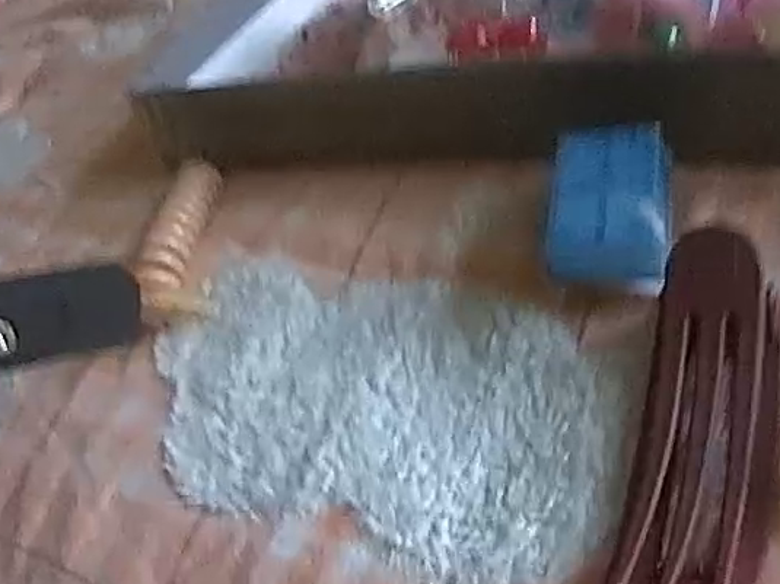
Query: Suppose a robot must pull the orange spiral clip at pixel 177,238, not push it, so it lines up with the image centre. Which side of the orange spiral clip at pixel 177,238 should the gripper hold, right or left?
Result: Right.
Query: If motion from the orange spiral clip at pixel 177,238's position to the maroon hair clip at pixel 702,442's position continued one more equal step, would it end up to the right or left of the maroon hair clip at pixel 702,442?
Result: Right.
